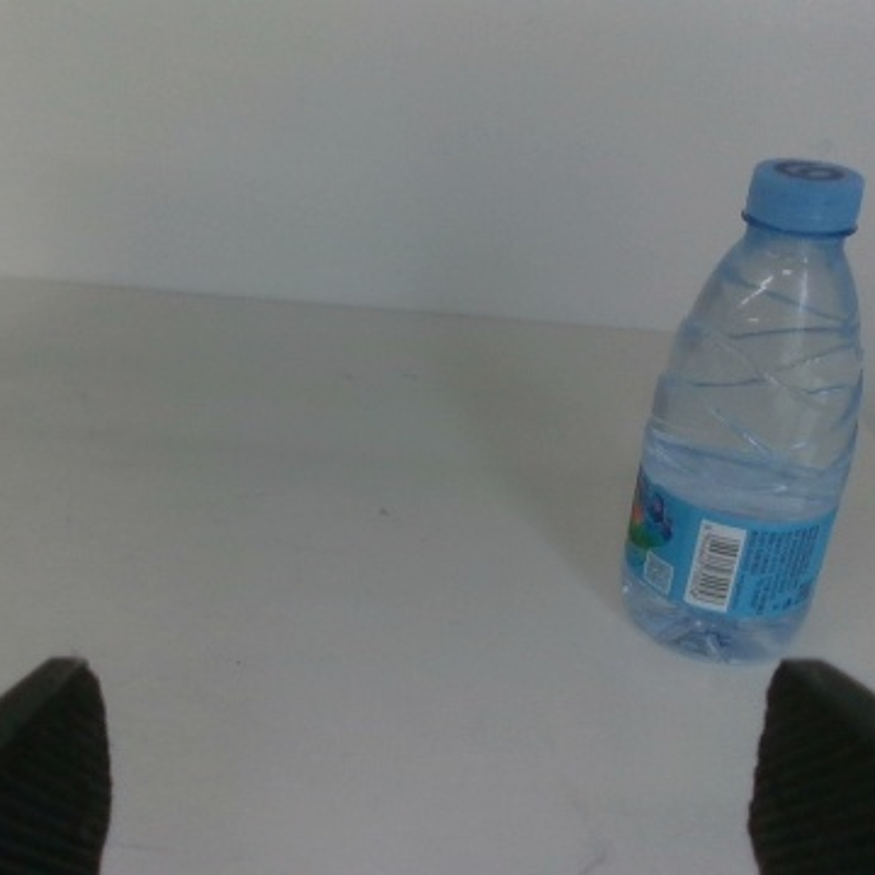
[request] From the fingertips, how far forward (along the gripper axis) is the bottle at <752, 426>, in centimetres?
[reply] 22.5 centimetres
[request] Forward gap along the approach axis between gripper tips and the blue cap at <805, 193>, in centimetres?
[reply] 22.0 centimetres
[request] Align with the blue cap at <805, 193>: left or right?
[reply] right
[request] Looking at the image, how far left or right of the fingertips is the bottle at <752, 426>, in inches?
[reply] 4.3 inches to the right
